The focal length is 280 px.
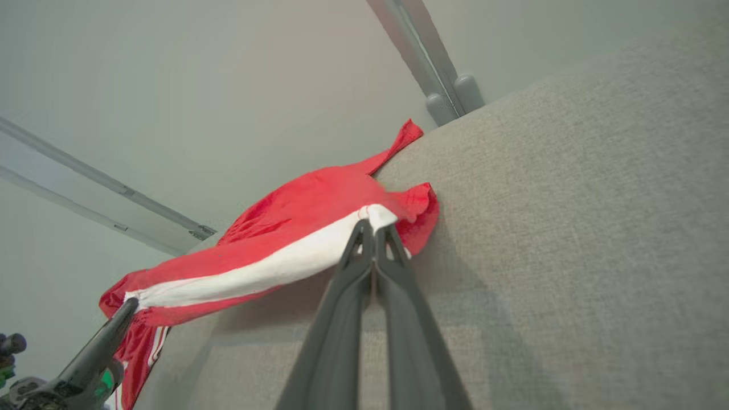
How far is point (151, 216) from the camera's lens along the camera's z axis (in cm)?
98.2

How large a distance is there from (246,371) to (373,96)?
0.535 metres

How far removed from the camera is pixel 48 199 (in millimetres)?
761

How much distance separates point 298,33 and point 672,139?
0.548 m

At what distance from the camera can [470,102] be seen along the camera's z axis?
0.585 m

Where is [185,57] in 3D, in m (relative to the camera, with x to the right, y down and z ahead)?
(-0.372, -0.308, 0.569)

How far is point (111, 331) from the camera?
0.840 feet

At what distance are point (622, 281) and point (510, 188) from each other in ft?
0.292

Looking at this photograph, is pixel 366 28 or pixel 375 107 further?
pixel 375 107

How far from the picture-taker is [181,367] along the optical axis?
0.340 metres

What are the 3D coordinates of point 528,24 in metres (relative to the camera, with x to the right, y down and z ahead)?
(0.284, -0.311, 0.471)

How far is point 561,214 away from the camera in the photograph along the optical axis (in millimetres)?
175

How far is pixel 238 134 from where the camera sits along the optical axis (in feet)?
2.350

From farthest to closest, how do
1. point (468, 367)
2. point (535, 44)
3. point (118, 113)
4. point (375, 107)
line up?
point (118, 113)
point (375, 107)
point (535, 44)
point (468, 367)

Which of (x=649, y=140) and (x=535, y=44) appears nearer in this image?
(x=649, y=140)

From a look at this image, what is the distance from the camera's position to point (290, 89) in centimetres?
60.6

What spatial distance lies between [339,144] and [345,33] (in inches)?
10.29

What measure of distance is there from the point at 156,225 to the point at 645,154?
1235mm

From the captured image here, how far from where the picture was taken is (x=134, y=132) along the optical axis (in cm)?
73.8

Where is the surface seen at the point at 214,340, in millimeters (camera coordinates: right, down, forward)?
(-175, 160, 325)

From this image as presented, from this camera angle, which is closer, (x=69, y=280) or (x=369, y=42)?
(x=369, y=42)

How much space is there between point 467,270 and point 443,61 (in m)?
0.479

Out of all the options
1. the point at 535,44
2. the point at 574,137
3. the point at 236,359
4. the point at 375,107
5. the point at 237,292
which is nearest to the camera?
the point at 574,137
